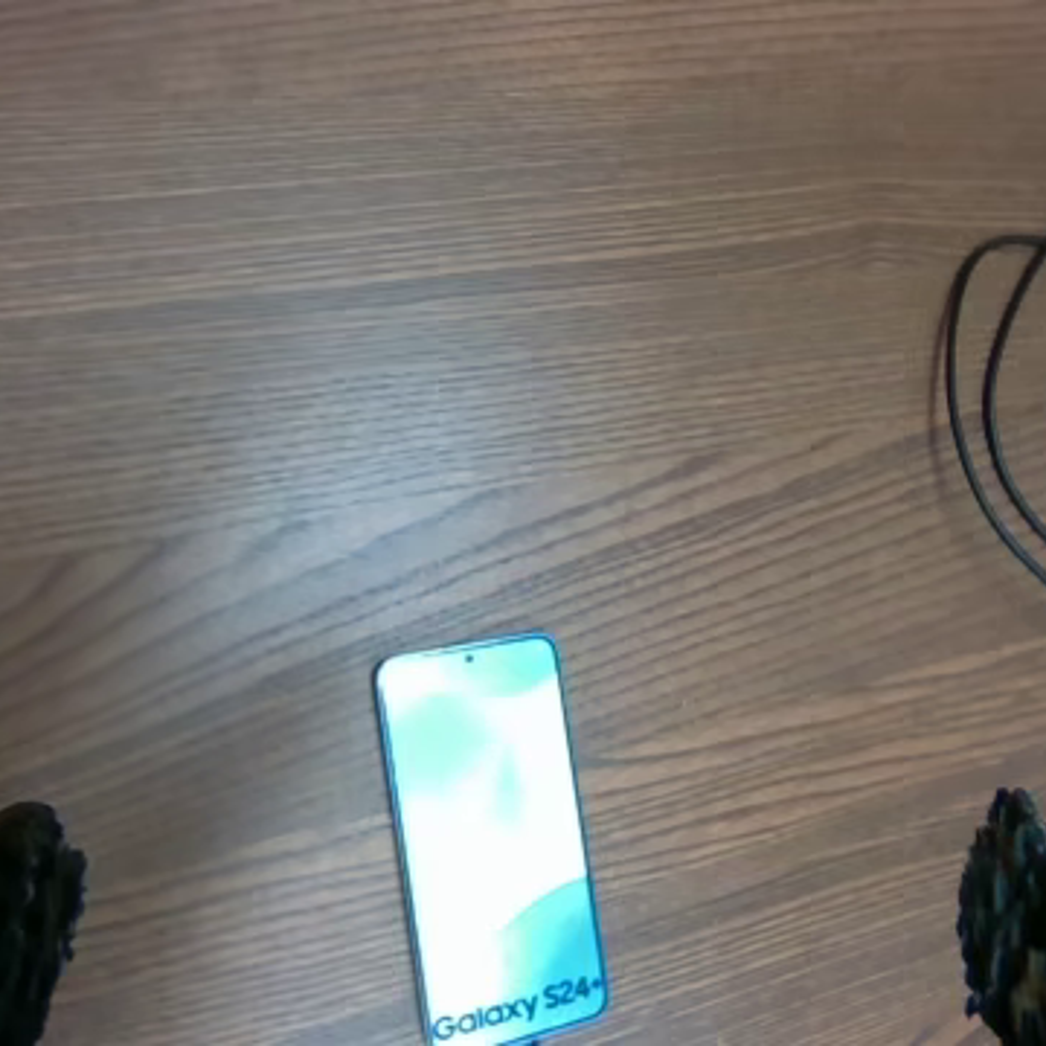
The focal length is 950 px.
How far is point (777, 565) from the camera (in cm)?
43.8
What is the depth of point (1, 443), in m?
0.344
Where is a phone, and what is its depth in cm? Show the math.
Position in the image: (469, 698)
Edges: (402, 856), (583, 830)
Size in pixels = sqrt((583 - 402)^2 + (856 - 830)^2) = 183 px
Real size: about 7.4 cm
Distance from the camera = focal length * real size / size in pixels = 950 * 7.4 / 183 = 38.4 cm
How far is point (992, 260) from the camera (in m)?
0.496
